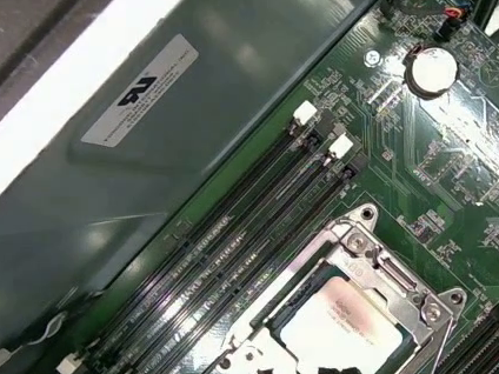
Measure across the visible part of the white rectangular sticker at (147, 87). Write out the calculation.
Actual size ≈ 3.0 cm
Edge pixels: (96, 144), (189, 42)
Size in pixels = √((189 − 96)² + (144 − 42)²) = 138 px
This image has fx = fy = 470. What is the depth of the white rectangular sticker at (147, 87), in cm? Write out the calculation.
Distance from the camera = focal length × actual size / size in pixels = 470 × 3.0 / 138 = 10.2 cm
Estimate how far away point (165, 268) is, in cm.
20.9
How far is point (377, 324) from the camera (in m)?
0.20
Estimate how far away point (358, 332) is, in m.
0.20
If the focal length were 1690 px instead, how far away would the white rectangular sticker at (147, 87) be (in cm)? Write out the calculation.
Distance from the camera = focal length × actual size / size in pixels = 1690 × 3.0 / 138 = 36.7 cm
